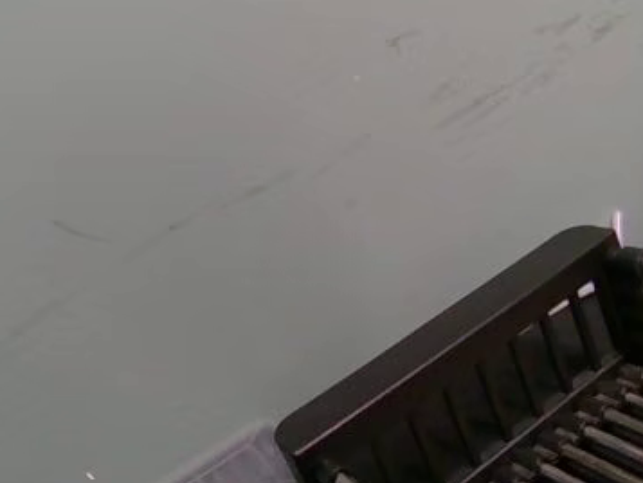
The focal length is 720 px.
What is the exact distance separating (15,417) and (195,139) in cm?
18.2

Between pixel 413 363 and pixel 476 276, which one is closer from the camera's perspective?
pixel 413 363

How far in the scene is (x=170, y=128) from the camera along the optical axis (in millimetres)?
378

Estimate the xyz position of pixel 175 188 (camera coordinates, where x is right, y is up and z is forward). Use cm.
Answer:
(-8.0, 3.0, 38.9)

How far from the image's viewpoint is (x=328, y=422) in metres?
0.371

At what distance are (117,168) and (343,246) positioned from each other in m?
0.146

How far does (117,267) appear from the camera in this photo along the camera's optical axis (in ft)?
1.277

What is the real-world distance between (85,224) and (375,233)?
0.178 meters

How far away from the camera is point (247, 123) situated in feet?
1.297

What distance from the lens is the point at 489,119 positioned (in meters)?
0.472

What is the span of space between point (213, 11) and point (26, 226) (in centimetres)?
14.9

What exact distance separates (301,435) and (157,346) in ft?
0.325

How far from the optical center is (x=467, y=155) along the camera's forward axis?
471 mm

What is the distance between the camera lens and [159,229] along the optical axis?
392 millimetres

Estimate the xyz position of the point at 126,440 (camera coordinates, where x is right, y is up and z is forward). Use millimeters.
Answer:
(-114, -116, 422)

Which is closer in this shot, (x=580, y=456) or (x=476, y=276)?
(x=580, y=456)

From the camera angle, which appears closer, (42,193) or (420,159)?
(42,193)

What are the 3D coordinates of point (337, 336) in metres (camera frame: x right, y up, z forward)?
(0.010, -0.059, 0.461)

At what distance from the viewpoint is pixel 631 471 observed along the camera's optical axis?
0.365m

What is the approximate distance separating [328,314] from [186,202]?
119 mm

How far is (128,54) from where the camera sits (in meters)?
0.357
